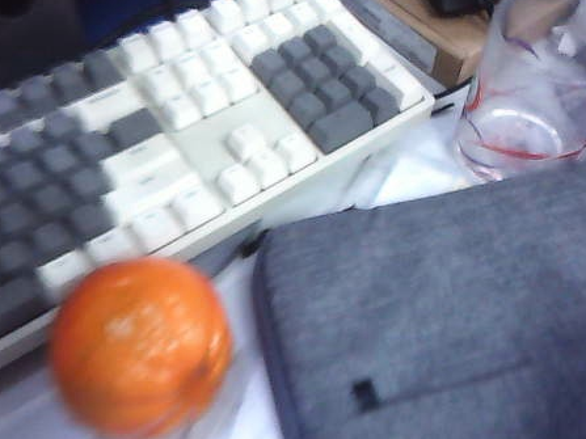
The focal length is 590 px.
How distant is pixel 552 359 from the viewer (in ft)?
0.860

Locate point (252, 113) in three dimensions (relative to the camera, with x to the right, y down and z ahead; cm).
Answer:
(-2.3, -6.0, 34.1)

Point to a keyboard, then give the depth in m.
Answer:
[108, 164], 0.306 m

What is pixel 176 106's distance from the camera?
1.087 feet

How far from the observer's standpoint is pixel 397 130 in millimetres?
355

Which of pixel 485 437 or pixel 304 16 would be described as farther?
pixel 304 16

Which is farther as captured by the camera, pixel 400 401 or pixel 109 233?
pixel 109 233

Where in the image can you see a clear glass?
(532,87)

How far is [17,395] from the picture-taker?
0.269 metres

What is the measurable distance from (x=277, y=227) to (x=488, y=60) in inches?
5.72

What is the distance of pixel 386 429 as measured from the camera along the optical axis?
243mm

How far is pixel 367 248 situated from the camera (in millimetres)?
294

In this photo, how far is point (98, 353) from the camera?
0.221 meters

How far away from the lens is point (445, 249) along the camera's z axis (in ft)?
0.964

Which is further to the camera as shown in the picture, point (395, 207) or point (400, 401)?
point (395, 207)

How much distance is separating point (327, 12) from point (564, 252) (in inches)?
7.94

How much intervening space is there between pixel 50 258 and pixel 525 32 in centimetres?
28.7

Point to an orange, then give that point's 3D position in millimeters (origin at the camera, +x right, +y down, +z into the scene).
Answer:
[139,346], at (-59, 49, 223)

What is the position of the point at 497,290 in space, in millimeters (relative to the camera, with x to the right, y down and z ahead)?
(96, 33, 281)

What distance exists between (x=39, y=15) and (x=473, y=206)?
0.820 ft
